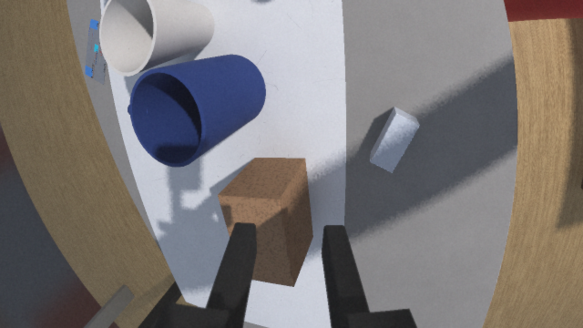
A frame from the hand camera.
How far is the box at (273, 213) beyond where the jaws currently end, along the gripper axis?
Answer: Approximately 2.6 inches.
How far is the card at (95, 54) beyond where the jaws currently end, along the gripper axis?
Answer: Approximately 8.2 inches.
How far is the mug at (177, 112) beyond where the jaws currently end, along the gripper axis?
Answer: Approximately 4.5 inches.
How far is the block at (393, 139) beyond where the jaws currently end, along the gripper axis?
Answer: Approximately 3.5 inches.
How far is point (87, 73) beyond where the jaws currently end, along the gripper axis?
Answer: Approximately 8.7 inches.
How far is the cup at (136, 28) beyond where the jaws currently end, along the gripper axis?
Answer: Approximately 4.4 inches.
